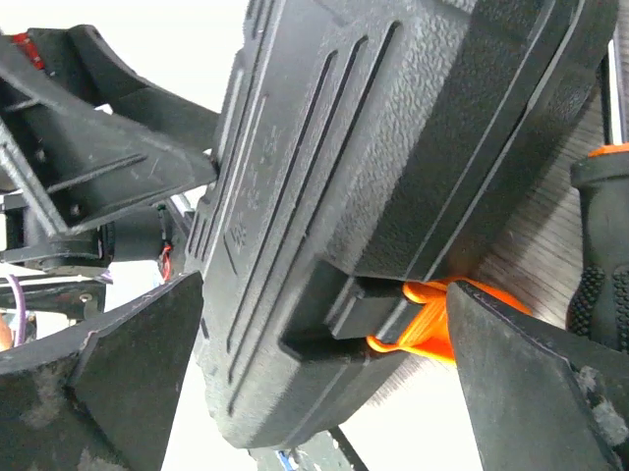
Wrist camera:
For the shortest reach from an image edge to the orange latch located at 425,338, should the arm enter from the left or right edge? -> Right
Which edge of the photo, right or left, is the orange latch located at 425,338 farther from? -> Left
If the gripper moved sideways into the large screwdriver located at 627,308, which side of the gripper, right or left, would lead into the contact, as the camera sees it? -> Right
Is the large screwdriver located at 627,308 most distant from the right or left edge of the photo? -> Left
